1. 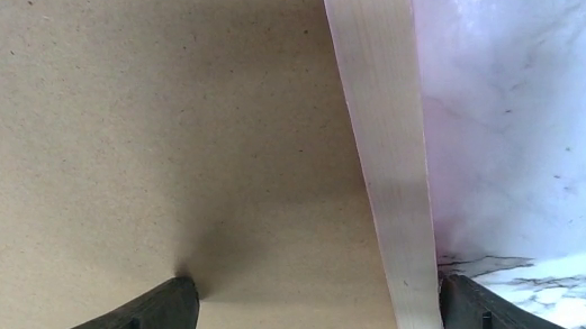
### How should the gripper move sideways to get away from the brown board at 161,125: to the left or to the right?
right

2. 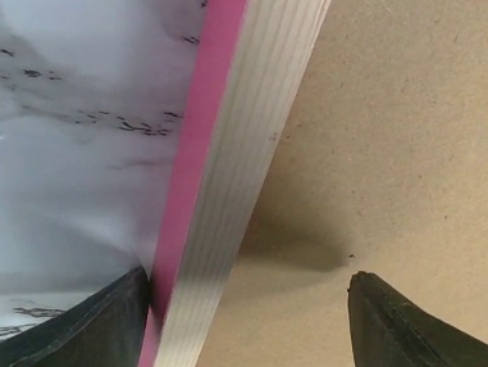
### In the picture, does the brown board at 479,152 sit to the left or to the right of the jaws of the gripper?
right

